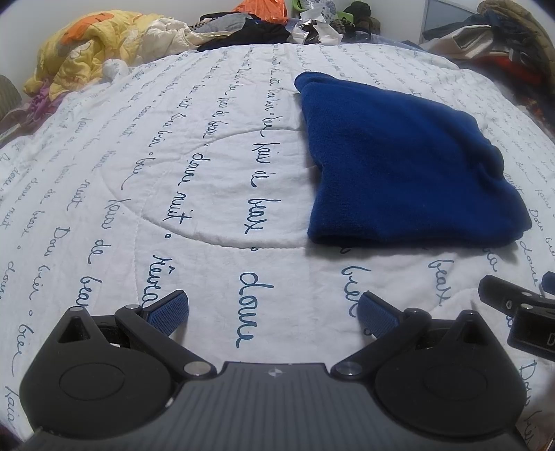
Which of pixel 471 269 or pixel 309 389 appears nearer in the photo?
pixel 309 389

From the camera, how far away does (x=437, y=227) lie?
0.518 ft

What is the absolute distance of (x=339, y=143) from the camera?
0.184m

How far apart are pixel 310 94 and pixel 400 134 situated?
10.2cm

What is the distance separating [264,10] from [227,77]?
1.172 meters

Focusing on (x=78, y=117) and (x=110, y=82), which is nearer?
(x=78, y=117)

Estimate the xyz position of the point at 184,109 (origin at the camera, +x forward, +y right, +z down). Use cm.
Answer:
(32.0, -12.6, -17.5)

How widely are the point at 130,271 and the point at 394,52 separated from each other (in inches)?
34.14

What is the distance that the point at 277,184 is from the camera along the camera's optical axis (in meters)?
0.210

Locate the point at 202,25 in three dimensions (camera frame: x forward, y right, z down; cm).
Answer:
(78.7, -29.6, -86.5)

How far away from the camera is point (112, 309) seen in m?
0.142

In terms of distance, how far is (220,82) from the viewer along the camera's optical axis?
1.263 feet

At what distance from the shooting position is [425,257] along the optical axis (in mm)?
161

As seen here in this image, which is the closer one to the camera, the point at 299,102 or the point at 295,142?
the point at 295,142

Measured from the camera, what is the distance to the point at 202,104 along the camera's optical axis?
0.325 meters

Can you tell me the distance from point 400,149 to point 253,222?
0.445 feet

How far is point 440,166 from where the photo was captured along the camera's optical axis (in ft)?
0.608
